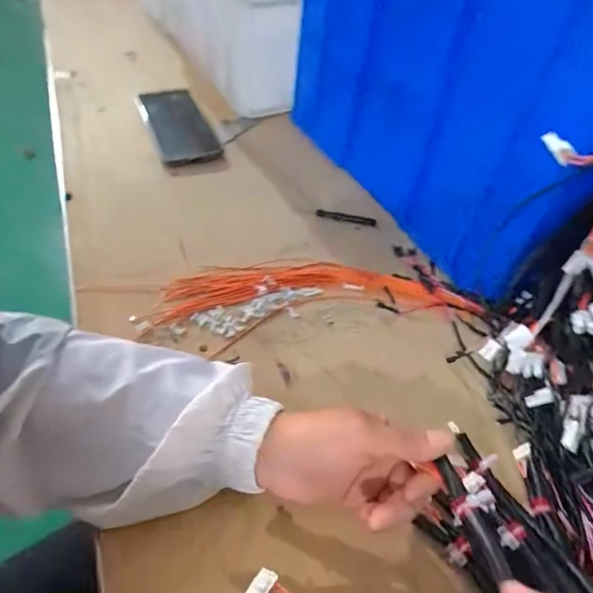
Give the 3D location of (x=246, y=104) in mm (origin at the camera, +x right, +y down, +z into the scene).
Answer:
(-109, -420, 1036)

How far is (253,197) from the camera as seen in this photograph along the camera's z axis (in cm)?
54.9

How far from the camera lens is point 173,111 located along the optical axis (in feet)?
2.292

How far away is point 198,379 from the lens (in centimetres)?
33.7

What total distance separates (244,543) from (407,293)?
271mm

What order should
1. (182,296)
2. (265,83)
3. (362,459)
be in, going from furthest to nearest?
(265,83) → (182,296) → (362,459)

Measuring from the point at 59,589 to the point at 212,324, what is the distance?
12.37 inches

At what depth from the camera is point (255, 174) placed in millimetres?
576

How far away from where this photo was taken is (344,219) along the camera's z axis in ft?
1.767

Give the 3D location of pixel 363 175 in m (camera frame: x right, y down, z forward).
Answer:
(0.085, -0.153, 0.598)

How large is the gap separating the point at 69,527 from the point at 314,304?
0.359 meters

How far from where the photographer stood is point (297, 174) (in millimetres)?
581

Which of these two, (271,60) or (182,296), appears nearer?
(182,296)

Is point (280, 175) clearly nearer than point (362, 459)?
No

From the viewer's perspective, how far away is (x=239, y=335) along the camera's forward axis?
0.427 metres

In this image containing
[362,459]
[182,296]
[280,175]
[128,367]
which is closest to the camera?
[362,459]

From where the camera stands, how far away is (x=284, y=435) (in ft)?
0.991

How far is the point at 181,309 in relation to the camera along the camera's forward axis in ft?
1.425

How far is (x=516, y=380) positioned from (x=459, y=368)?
0.166 ft

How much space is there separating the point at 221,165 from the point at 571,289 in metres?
0.404

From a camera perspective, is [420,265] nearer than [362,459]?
No

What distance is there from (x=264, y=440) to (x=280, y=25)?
0.571 meters

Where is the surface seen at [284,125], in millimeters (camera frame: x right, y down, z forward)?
(-16, -228, 632)
